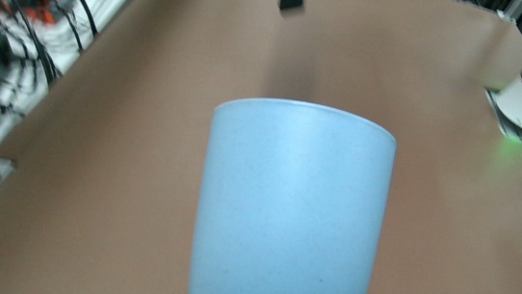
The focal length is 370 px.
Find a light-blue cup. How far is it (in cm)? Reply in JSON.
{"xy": [297, 176], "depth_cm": 11.7}
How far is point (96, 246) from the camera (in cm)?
47.3
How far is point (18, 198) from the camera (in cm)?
48.7
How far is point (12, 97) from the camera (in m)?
0.583
